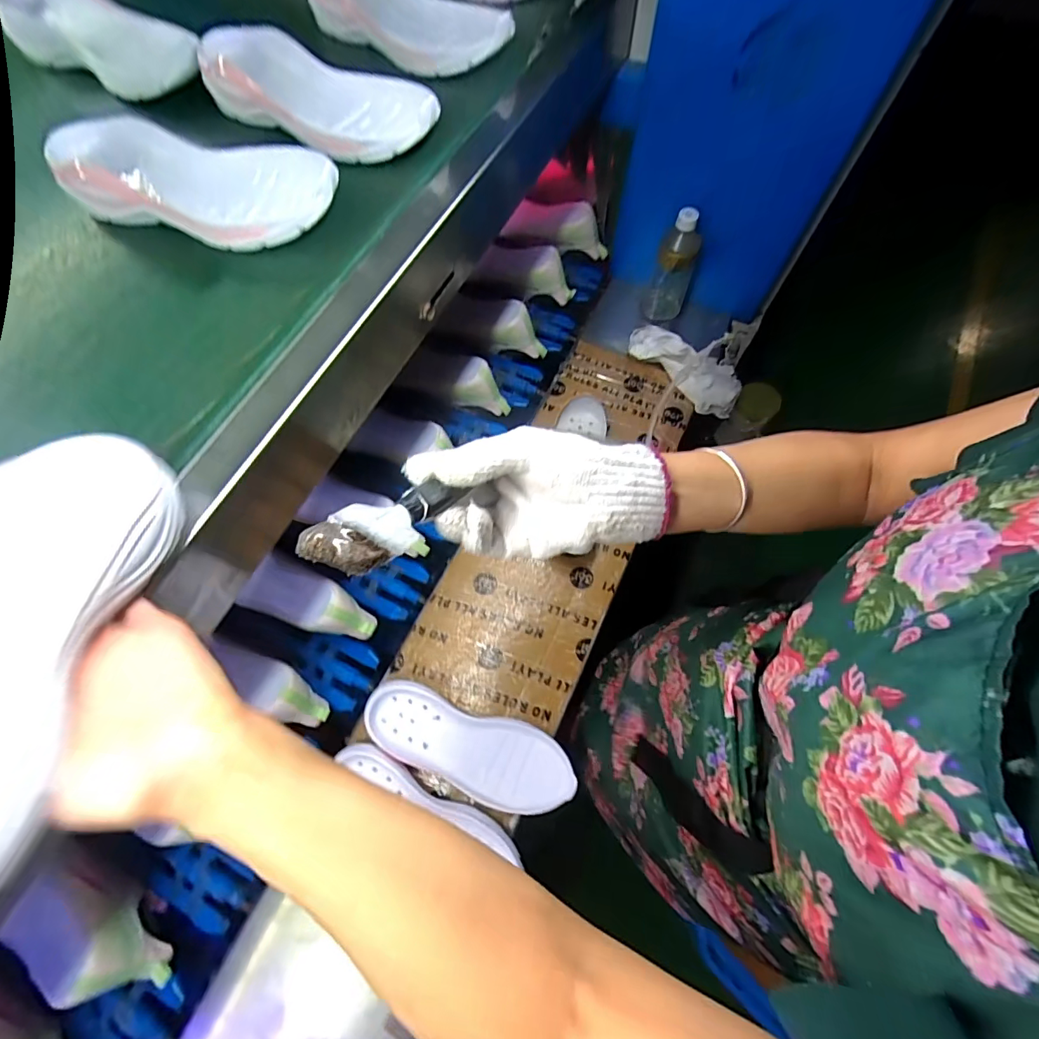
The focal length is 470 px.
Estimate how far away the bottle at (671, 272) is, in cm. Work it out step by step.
Edge pixels: (692, 206), (656, 324)
Real size ≈ 19.8 cm
Size in the image = √((692 - 656)² + (324 - 206)²) = 123 px
Depth = focal length · real size / size in the image = 470 · 19.8 / 123 = 75.7 cm
